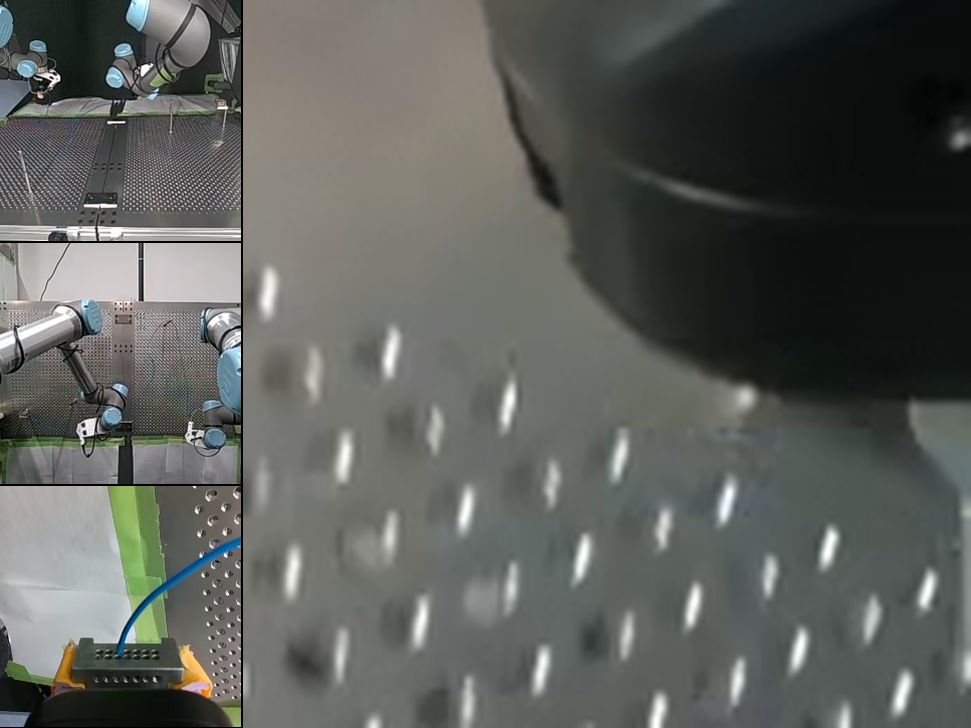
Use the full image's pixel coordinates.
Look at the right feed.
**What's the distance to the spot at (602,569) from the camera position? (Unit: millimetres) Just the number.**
279

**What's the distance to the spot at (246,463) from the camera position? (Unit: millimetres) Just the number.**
271

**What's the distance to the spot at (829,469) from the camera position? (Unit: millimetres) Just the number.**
299

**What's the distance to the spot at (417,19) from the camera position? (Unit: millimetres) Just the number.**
314

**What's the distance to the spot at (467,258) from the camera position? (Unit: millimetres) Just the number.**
297

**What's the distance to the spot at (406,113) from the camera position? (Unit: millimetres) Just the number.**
305

